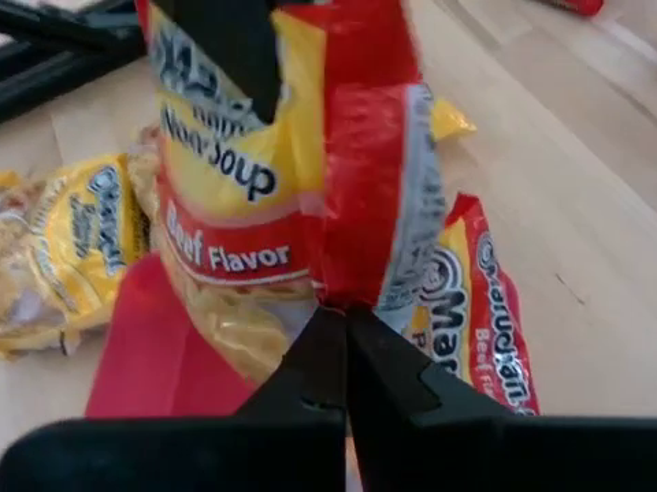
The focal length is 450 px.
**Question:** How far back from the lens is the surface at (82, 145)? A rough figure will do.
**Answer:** 34 centimetres

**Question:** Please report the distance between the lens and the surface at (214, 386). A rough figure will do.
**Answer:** 25 centimetres

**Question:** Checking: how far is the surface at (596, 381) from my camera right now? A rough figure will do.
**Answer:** 23 centimetres

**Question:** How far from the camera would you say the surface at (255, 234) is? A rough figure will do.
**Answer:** 10 centimetres

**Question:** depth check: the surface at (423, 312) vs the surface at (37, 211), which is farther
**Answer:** the surface at (37, 211)

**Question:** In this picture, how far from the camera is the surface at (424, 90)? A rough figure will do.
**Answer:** 9 centimetres

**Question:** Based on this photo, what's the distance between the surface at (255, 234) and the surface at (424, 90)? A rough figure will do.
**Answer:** 5 centimetres

